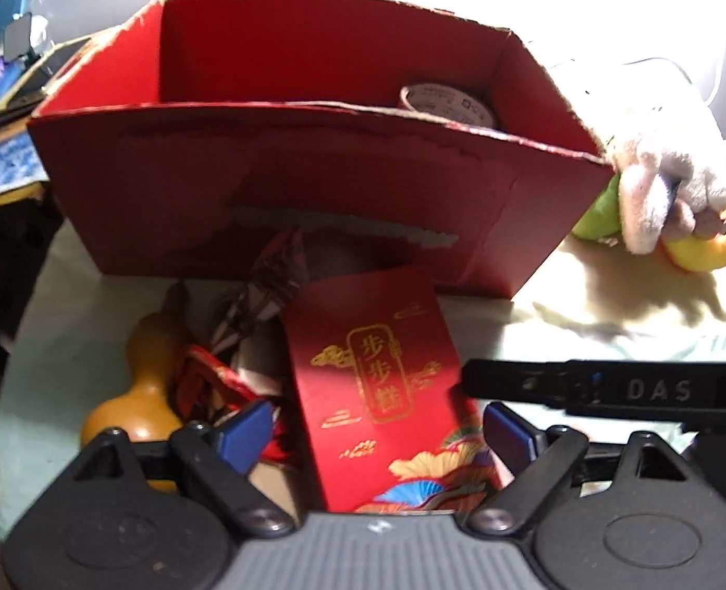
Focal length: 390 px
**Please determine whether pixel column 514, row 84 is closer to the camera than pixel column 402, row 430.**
no

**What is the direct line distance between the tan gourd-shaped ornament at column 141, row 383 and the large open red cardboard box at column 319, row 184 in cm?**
12.3

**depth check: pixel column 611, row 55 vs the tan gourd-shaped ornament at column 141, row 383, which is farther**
pixel column 611, row 55

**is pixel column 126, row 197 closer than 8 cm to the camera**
no

